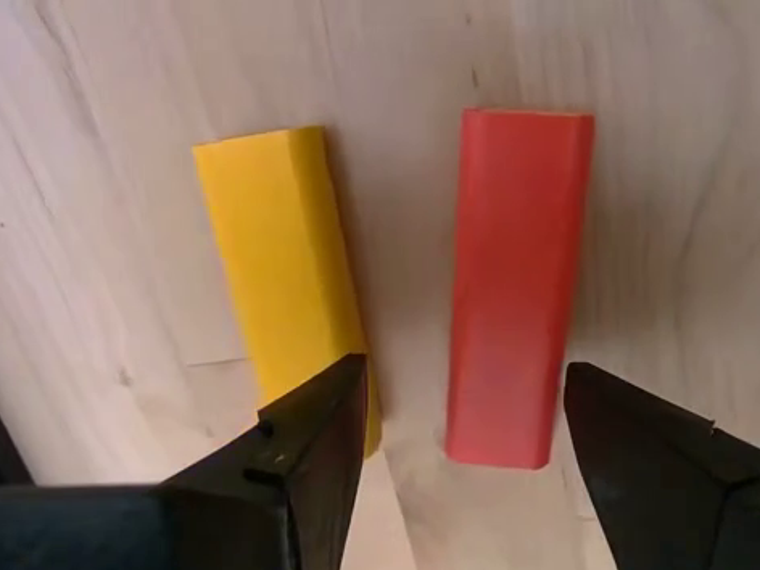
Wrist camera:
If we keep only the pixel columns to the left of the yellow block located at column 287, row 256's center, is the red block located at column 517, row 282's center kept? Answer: No
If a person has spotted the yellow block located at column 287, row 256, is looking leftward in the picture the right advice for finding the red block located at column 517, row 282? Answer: No
